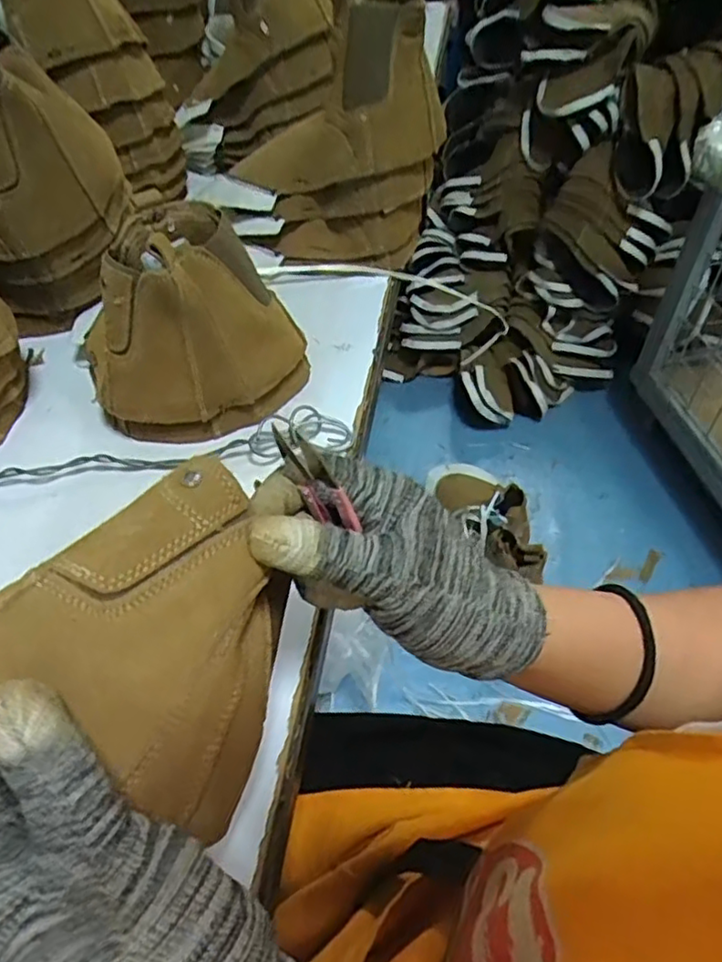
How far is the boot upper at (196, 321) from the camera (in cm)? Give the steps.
Opposite edges: (196, 202), (196, 442)
Physical span ≈ 18.4 cm
Span in the image = 442 - 202 = 240 px
Focal length ≈ 650 px
Depth = focal length × physical span / span in the image = 650 × 18.4 / 240 = 49.8 cm
